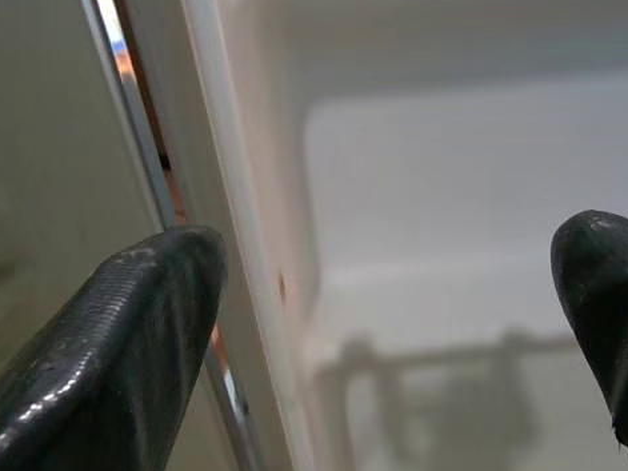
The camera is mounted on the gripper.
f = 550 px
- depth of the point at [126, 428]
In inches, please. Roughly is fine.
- Close to 3in.
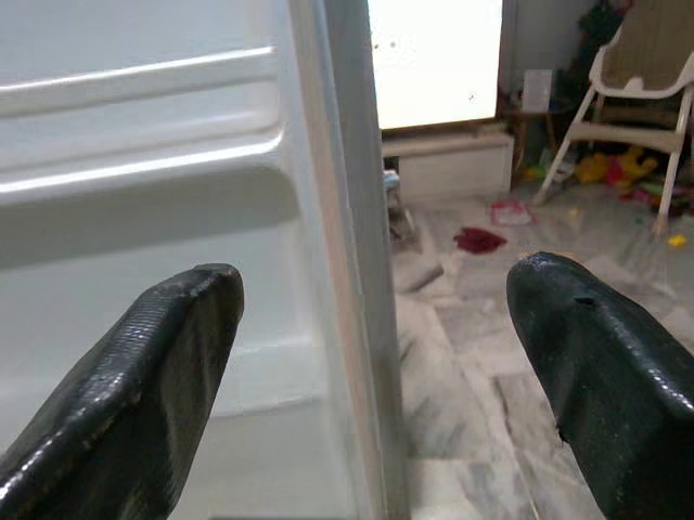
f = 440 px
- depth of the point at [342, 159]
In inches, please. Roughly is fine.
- Close to 12in.
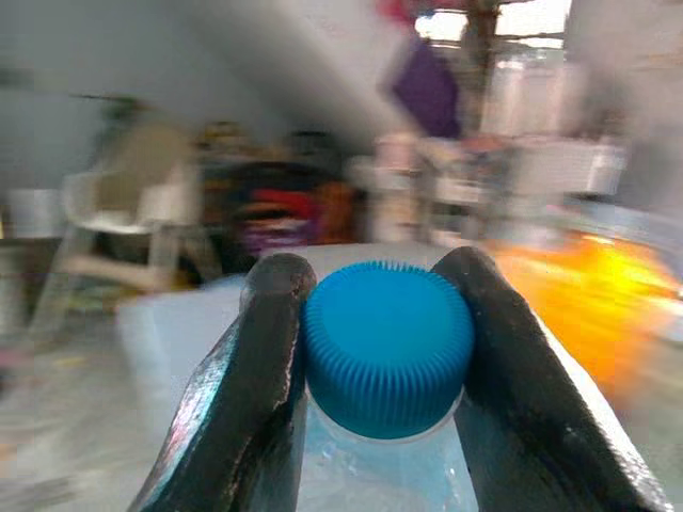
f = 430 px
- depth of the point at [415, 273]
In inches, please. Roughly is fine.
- Close to 3in.
